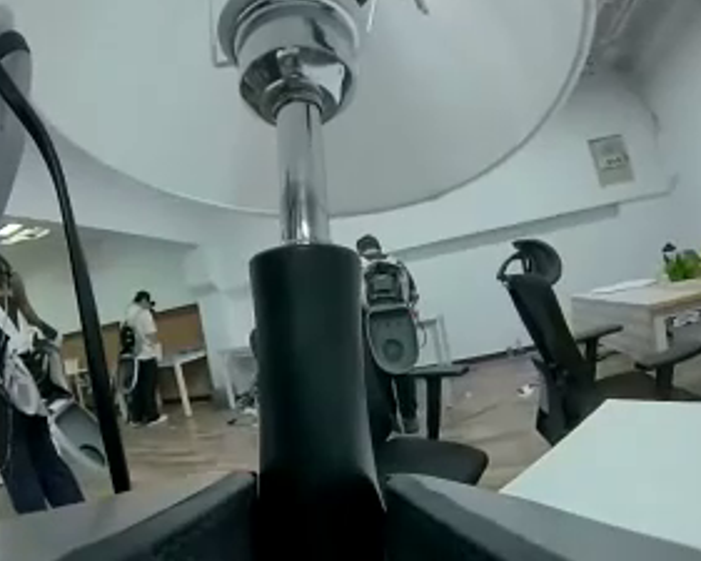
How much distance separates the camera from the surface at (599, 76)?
approx. 3.60 m
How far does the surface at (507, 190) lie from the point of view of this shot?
approx. 3.98 m
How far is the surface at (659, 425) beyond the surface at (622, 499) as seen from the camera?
approx. 0.13 m
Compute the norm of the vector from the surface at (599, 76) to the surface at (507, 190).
approx. 1.75 m
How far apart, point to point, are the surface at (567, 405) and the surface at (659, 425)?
approx. 0.80 m
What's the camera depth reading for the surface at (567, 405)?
approx. 1.21 m
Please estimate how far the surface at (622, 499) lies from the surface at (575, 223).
approx. 4.14 m
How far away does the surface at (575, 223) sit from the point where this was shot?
approx. 3.80 m
